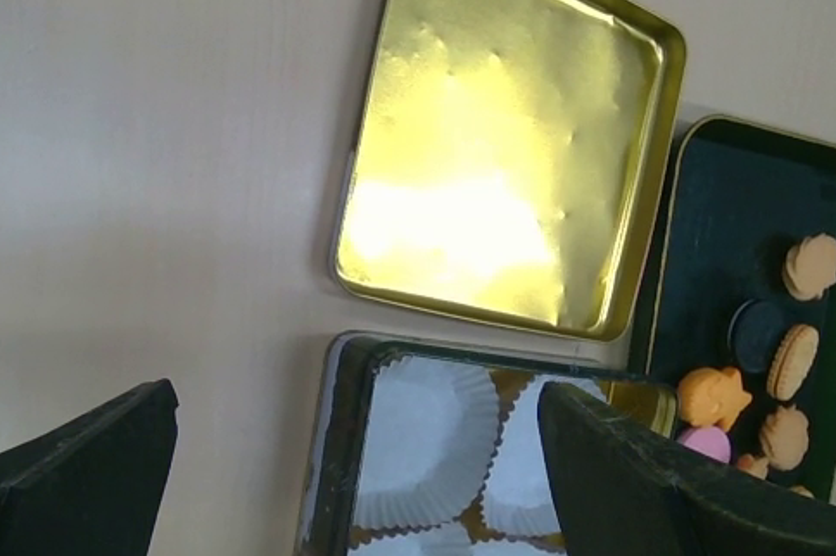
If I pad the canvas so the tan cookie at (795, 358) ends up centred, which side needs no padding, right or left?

left

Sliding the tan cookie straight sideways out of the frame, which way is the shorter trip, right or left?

right

